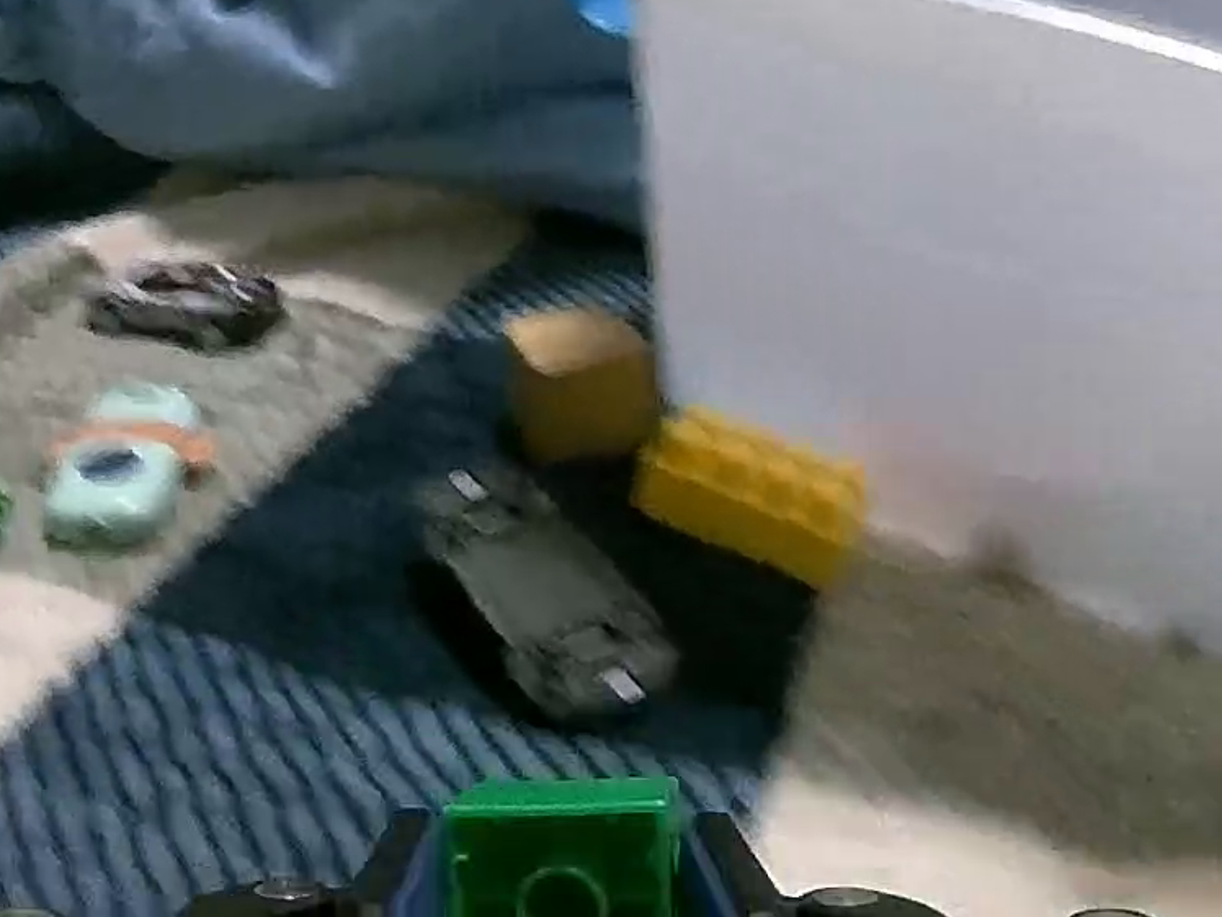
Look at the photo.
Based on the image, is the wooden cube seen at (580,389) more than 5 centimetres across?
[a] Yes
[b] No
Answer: [b] No
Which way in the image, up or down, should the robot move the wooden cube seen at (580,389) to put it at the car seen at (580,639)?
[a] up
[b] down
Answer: [b] down
